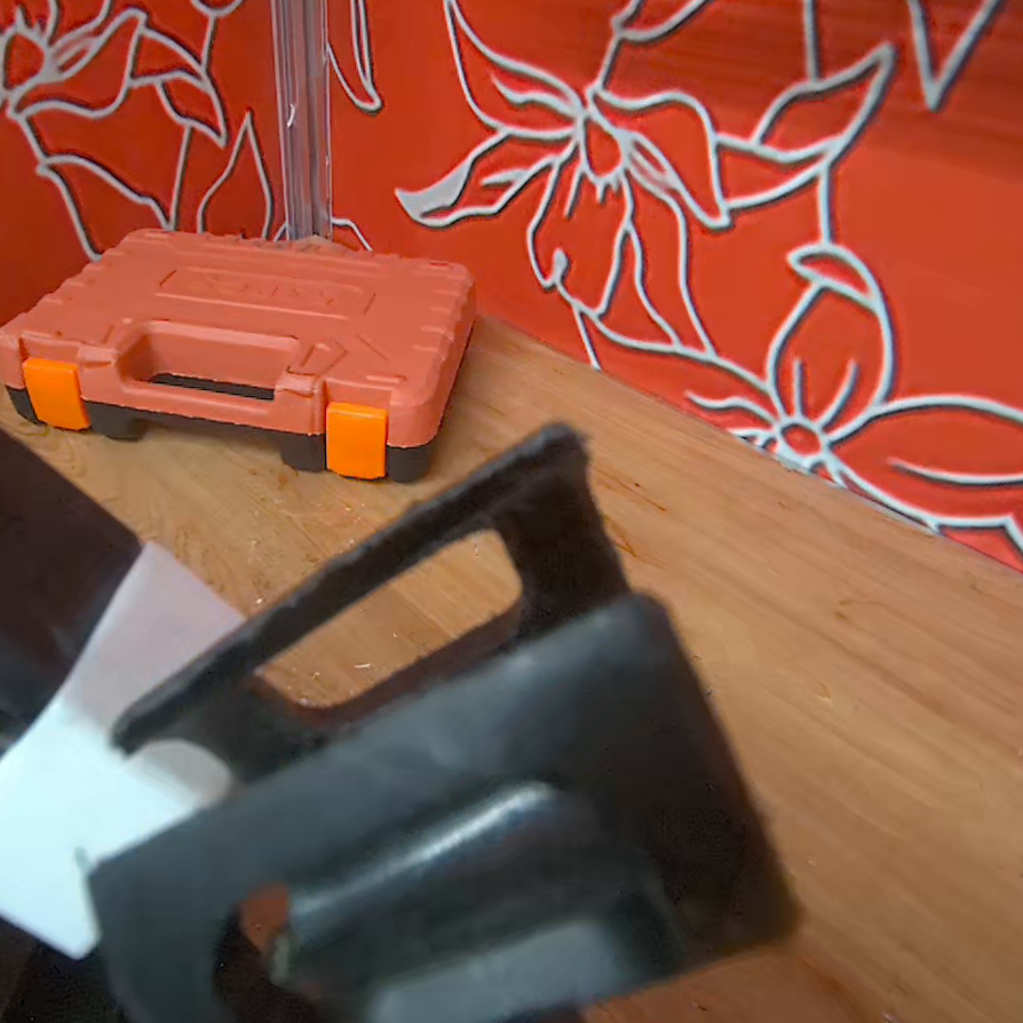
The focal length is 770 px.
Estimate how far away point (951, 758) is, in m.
0.322
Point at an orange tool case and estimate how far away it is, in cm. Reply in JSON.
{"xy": [237, 357], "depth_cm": 46.4}
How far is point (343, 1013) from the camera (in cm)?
6.5
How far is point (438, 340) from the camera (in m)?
0.466
